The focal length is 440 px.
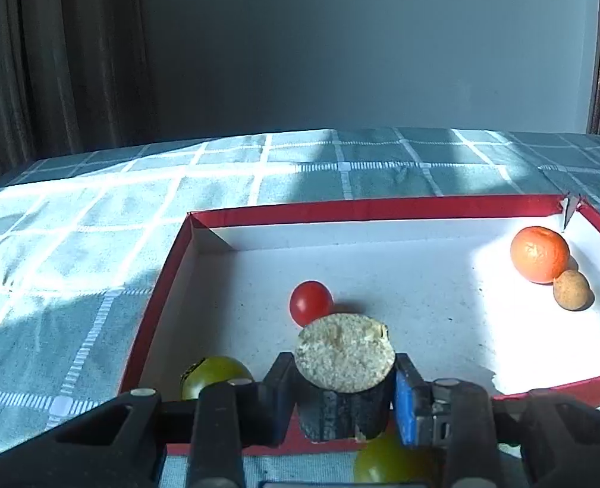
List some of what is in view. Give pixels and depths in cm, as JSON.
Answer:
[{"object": "dark-skinned fruit chunk", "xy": [345, 381], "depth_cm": 12.8}, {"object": "cherry tomato", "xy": [310, 302], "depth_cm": 24.8}, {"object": "mandarin", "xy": [539, 254], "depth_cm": 26.9}]

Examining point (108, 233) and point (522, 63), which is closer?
point (108, 233)

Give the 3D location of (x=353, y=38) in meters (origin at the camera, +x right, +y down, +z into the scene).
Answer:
(0.128, -0.528, 1.049)

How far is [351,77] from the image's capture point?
1100 mm

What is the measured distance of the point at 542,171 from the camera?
1.532 ft

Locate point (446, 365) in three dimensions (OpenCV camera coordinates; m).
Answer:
(0.079, 0.066, 0.225)

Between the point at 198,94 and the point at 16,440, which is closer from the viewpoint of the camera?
the point at 16,440

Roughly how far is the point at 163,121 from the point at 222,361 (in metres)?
1.235

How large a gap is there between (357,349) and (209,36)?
1201 mm

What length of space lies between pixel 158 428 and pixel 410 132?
595 millimetres

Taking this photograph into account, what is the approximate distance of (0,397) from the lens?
0.212 meters

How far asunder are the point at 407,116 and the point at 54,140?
2.905ft

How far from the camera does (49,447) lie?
6.5cm

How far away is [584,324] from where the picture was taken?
0.791 feet

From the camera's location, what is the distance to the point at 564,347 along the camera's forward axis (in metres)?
0.227

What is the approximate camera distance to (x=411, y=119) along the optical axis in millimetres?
1114

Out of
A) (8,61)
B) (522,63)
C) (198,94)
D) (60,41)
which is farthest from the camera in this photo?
(198,94)

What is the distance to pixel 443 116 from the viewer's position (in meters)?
1.085
